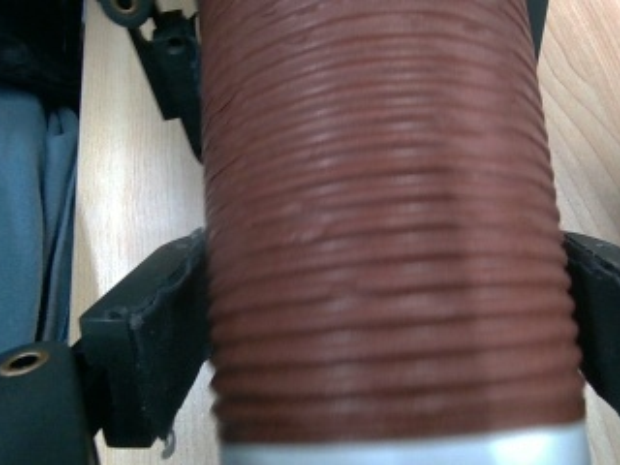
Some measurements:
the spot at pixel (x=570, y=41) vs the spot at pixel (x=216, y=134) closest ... spot at pixel (x=216, y=134)
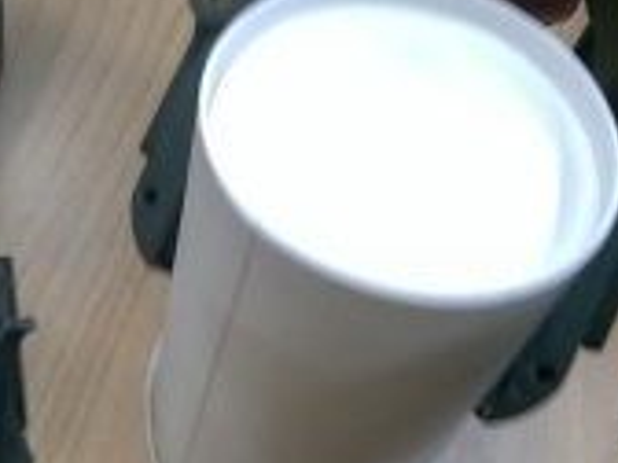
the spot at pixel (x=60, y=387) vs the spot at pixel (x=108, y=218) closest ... spot at pixel (x=60, y=387)
